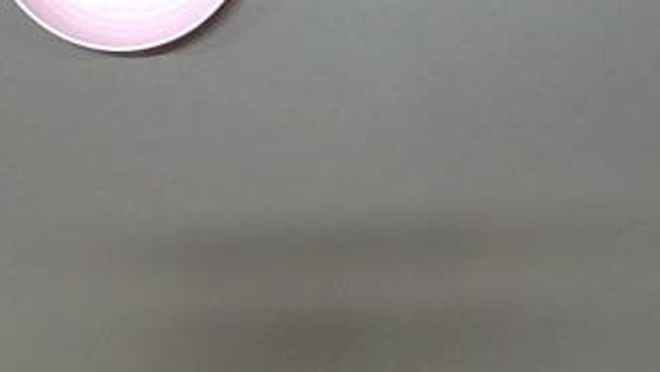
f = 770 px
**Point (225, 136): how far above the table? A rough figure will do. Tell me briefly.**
It's 0 cm up.

